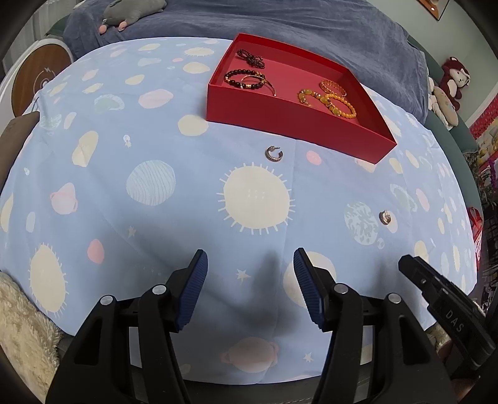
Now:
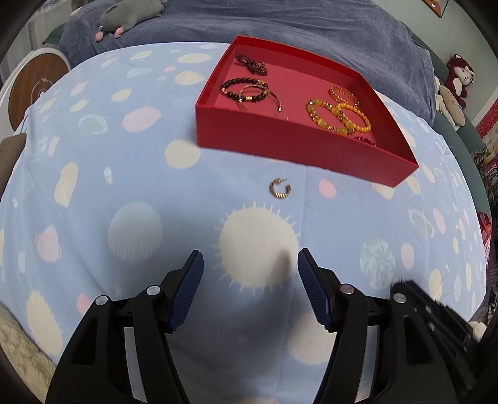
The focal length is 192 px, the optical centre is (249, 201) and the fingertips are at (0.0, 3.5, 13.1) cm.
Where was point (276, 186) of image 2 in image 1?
[271, 152]
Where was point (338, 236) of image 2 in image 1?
[324, 195]
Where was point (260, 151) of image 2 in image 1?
[258, 126]
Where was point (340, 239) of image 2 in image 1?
[326, 198]
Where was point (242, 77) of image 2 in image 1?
[243, 69]
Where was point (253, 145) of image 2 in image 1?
[252, 119]
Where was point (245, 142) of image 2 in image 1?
[246, 117]
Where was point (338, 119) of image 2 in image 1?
[326, 106]
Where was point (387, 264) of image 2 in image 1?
[370, 224]
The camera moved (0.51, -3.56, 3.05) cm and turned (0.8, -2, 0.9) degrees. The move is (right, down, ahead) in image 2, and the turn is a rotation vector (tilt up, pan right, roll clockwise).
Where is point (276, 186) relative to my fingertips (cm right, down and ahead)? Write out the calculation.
In image 1: (271, 152)
Lens distortion: small
Corrected for the turn = (271, 152) rotated by (-0.8, 2, -0.9) degrees = (277, 154)
Shift in y = 154 - 186 = -32 px
Pixels from centre = 154 - 201 = -47 px
Depth = (focal length × move down - pixels from centre × move ahead) / shift = (192 × (-3.56) - (-47) × 3.05) / (-32) = (-683.52 - (-143.35)) / (-32) = -540.17 / (-32) = 16.9 cm
Right of the camera = (x - centre x) × depth / focal length = (276 - 249) × 16.9 / 192 = 2.4 cm
Down from the camera = (y - centre y) × depth / focal length = (186 - 201) × 16.9 / 192 = -1.3 cm
Offset = (right, down, depth) - fingertips = (2.4, -1.3, 16.9) - (0.0, 3.5, 13.1) = (2.4, -4.8, 3.8) cm
If I closed now, would that point be between the fingertips? no
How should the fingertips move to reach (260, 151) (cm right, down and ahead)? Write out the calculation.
In image 1: (258, 126)
Lens distortion: too large to triangulate
Estimated depth ≈ 16.9 cm
Right of the camera ≈ 1.0 cm
Down from the camera ≈ -4.6 cm
Offset = (right, down, depth) - fingertips = (1.0, -4.6, 16.9) - (0.0, 3.5, 13.1) = (1.0, -8.1, 3.8) cm
If I closed now, would that point be between the fingertips? no
